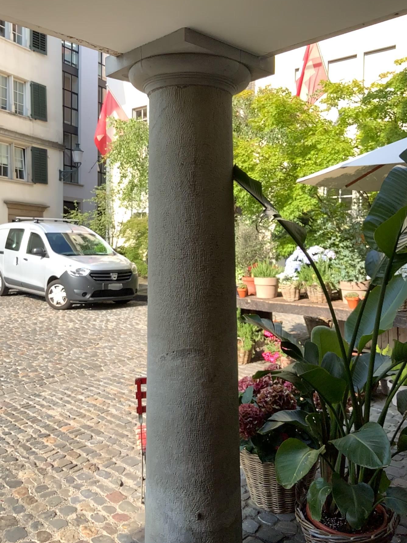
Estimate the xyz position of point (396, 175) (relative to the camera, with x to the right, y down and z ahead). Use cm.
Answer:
(76, -38, 192)

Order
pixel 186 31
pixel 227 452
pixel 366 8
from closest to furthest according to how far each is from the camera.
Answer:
1. pixel 366 8
2. pixel 186 31
3. pixel 227 452

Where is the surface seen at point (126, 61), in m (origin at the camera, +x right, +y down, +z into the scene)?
(-0.29, -0.79, 1.84)

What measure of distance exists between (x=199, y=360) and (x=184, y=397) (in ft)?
0.51

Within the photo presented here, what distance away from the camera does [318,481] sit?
2.07m

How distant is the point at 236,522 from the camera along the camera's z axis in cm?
202

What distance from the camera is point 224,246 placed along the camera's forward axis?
192 centimetres

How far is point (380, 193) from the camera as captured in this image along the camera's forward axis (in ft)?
6.29

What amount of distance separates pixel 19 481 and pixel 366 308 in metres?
2.29

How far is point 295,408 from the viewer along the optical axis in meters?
2.37

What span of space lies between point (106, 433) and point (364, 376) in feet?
7.34

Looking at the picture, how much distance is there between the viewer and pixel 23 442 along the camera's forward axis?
3526 millimetres

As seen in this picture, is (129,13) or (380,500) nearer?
(129,13)

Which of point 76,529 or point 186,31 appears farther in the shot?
point 76,529

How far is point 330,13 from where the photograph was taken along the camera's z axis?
5.02ft

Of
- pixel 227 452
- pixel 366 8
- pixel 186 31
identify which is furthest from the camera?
pixel 227 452

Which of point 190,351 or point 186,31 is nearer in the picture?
point 186,31

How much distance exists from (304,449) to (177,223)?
0.94m

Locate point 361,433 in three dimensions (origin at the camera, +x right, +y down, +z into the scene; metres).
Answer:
(0.57, 0.58, 1.77)

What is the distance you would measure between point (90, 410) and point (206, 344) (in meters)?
2.54

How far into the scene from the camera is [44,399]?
4.37 meters

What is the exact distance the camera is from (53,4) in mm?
1480

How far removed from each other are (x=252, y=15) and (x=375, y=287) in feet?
4.14
